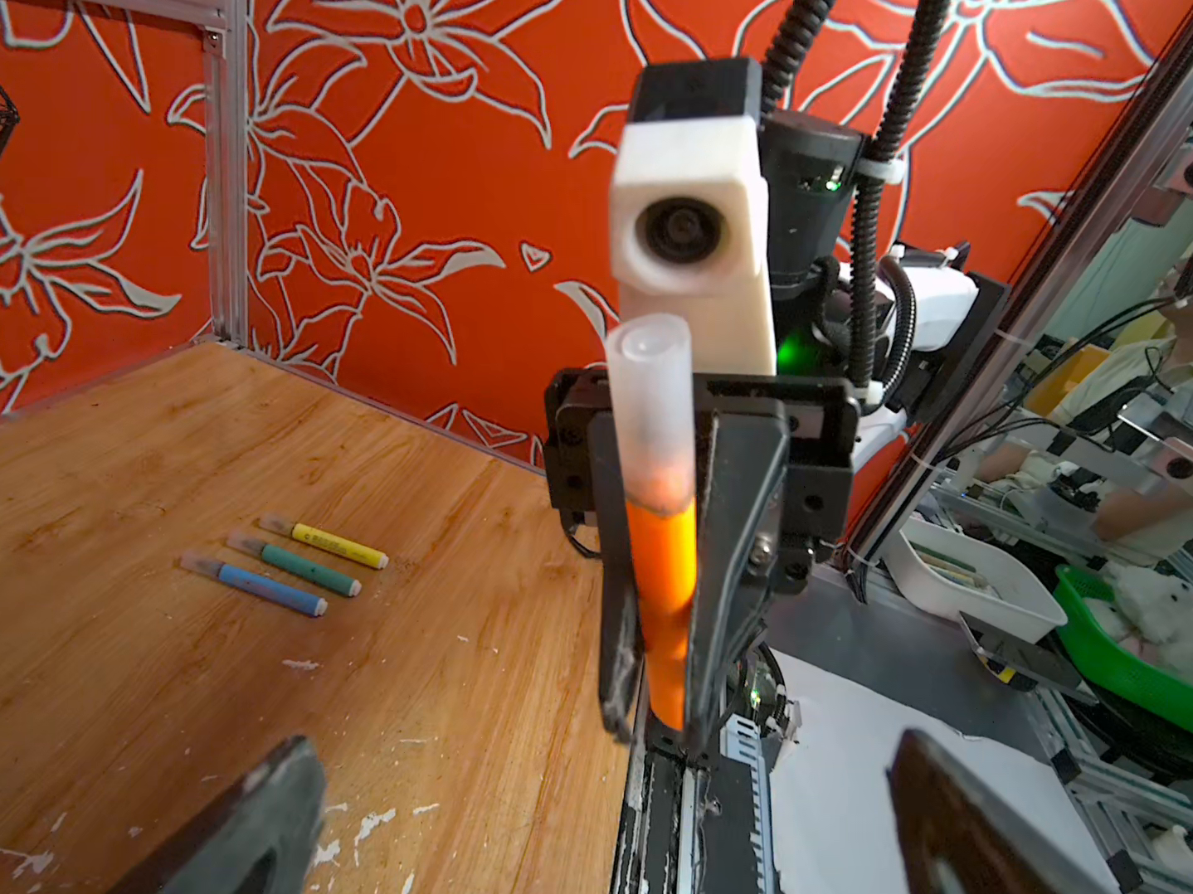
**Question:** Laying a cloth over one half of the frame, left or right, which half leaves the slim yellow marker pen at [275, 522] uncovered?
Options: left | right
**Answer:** right

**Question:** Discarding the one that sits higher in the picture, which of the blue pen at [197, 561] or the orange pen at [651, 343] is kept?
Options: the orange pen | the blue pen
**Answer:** the blue pen

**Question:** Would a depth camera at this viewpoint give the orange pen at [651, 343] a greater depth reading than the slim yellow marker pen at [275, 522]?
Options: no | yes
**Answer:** no

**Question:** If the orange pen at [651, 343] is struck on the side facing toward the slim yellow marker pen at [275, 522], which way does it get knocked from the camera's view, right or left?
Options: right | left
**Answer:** right

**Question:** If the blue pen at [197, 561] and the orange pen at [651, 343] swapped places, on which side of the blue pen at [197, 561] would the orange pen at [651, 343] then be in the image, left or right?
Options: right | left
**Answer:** left

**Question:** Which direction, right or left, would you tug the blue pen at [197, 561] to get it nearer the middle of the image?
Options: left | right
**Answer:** right

